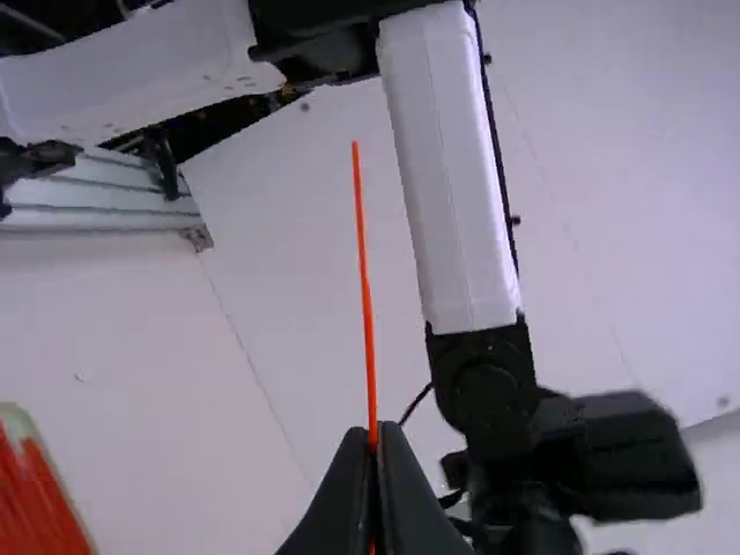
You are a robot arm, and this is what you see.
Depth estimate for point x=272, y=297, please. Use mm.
821 millimeters, roughly.
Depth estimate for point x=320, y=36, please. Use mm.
259 millimeters, roughly.
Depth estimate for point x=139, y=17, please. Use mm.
276 millimeters, roughly.
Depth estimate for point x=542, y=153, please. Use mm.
724 millimeters, roughly.
